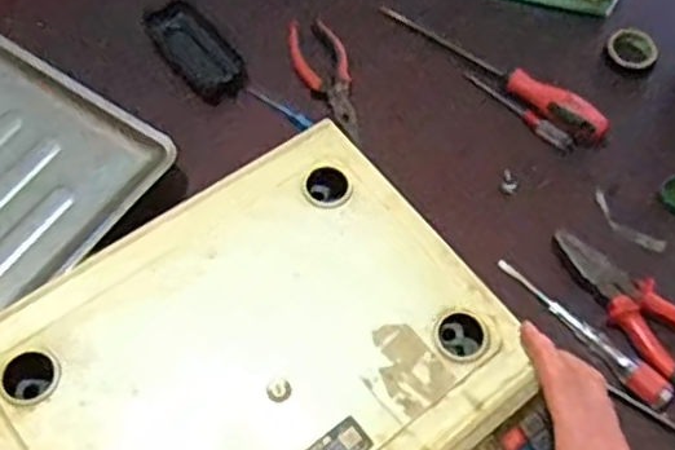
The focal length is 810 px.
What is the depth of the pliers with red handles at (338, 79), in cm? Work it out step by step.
Edge pixels: (292, 21), (359, 144)
True size across the line of sight ≈ 12.9 cm
Size in pixels = √((359 − 292)² + (144 − 21)²) = 140 px
Depth = focal length × true size ÷ size in pixels = 810 × 12.9 ÷ 140 = 74.6 cm
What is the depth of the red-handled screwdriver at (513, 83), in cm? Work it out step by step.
Edge pixels: (386, 7), (595, 144)
True size across the line of sight ≈ 23.2 cm
Size in pixels = √((595 − 386)² + (144 − 7)²) = 250 px
Depth = focal length × true size ÷ size in pixels = 810 × 23.2 ÷ 250 = 75.2 cm
